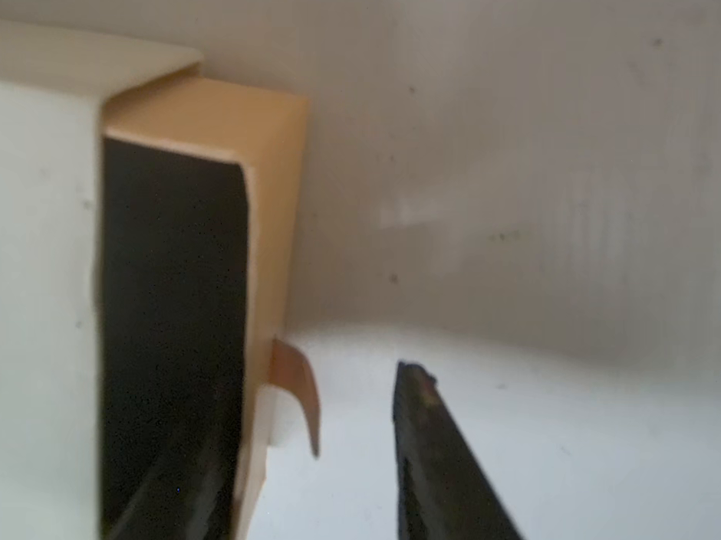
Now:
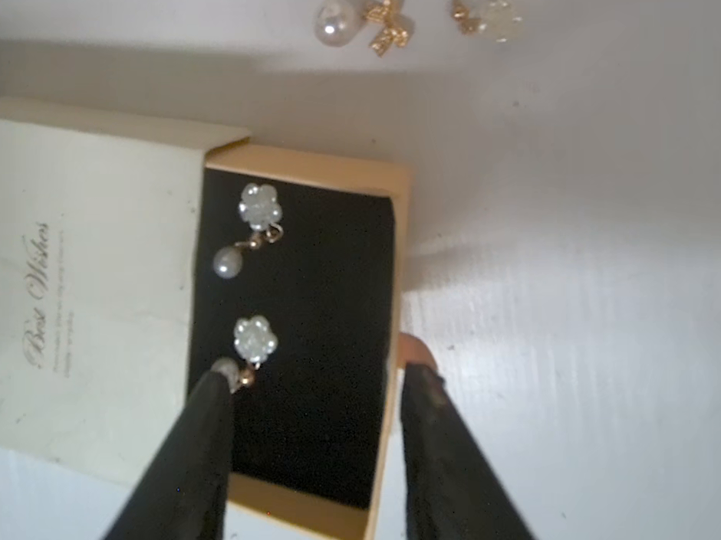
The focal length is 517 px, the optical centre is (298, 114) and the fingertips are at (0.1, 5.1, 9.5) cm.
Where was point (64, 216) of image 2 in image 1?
out of view
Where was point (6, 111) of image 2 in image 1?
out of view
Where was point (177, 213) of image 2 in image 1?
[61, 207]
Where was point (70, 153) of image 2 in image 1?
out of view
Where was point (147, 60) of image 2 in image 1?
out of view
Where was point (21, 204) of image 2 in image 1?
out of view
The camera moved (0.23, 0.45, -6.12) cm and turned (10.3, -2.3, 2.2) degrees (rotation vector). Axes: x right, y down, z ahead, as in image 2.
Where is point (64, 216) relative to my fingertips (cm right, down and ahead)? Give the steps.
Same point in image 1: out of view, so can't triangulate
Depth ≈ 14.2 cm
Right of the camera ≈ -6.4 cm
Down from the camera ≈ 2.6 cm
Offset = (right, down, depth) − fingertips = (-6.4, 2.6, 14.2) − (0.1, 5.1, 9.5) = (-6.5, -2.5, 4.7) cm
Between the fingers? no
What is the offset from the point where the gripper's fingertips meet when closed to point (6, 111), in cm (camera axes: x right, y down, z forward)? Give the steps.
Same point in image 1: out of view, so can't triangulate
Depth ≈ 15.7 cm
Right of the camera = (x − centre x) × depth ÷ focal length = (6 − 298) × 15.7 ÷ 517 = -8.9 cm
Down from the camera = (y − centre y) × depth ÷ focal length = (111 − 114) × 15.7 ÷ 517 = -0.1 cm
Offset = (right, down, depth) − fingertips = (-8.9, -0.1, 15.7) − (0.1, 5.1, 9.5) = (-9.0, -5.2, 6.2) cm
Between the fingers? no
